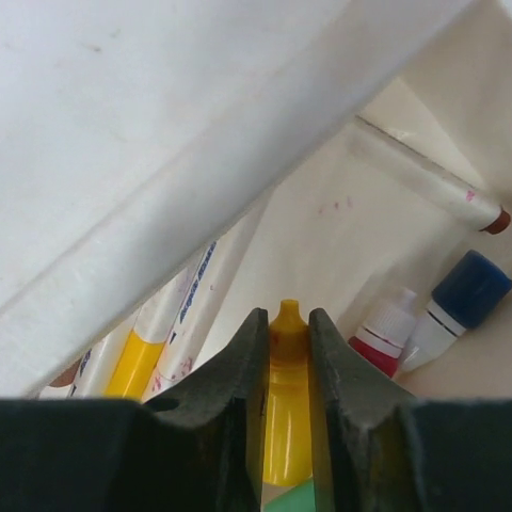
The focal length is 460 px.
Operator: In a Ken Burns effect going from the white cap near (388, 322) to the blue-capped bottle near (467, 296), does the view drift left or right?
A: left
B: right
Robot: B
Operator: Is it wrong to say the white cap near (388, 322) isn't to the right of the blue-capped bottle near (467, 296)?
A: yes
B: no
Robot: B
